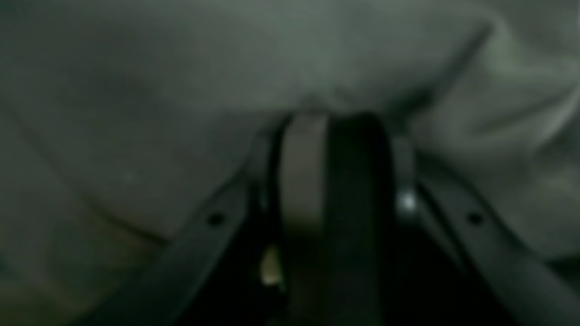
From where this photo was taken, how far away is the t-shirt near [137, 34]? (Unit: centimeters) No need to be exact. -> 13 centimeters.
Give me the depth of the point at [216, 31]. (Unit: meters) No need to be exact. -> 0.13 meters.
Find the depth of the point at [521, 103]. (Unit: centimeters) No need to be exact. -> 11 centimeters.
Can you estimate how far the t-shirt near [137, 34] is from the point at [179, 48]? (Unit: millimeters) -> 13 millimeters.
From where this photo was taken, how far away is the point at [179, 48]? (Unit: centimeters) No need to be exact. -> 13 centimeters.
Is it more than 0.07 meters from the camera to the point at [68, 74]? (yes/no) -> Yes.
